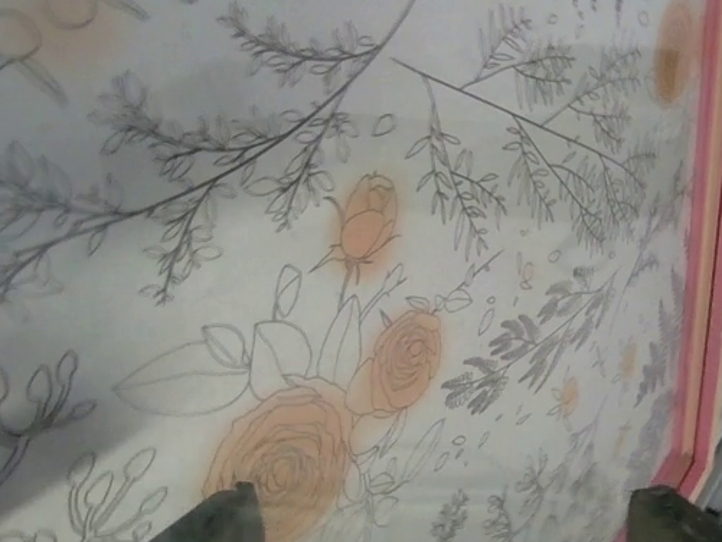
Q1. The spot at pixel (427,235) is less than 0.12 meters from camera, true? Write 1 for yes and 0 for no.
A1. 0

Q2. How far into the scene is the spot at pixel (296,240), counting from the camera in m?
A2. Around 0.123 meters.

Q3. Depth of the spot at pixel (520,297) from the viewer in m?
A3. Around 0.189 meters.

